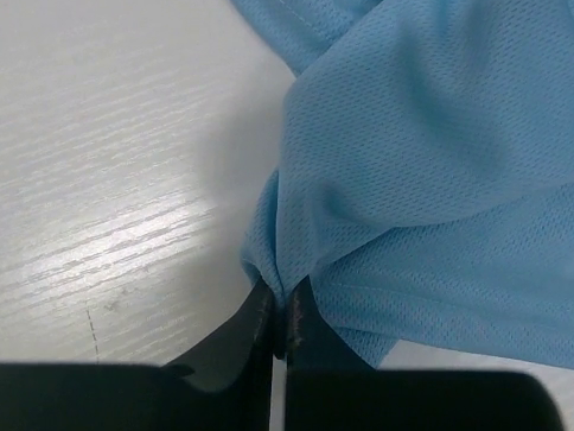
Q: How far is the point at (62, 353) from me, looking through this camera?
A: ~148 mm
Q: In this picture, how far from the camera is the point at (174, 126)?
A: ~149 mm
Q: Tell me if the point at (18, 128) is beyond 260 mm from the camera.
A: no
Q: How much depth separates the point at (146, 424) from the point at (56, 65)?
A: ~114 mm
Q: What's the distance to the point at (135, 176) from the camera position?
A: ~149 mm
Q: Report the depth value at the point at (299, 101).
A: ~135 mm
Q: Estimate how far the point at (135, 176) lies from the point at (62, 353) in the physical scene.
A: ~61 mm
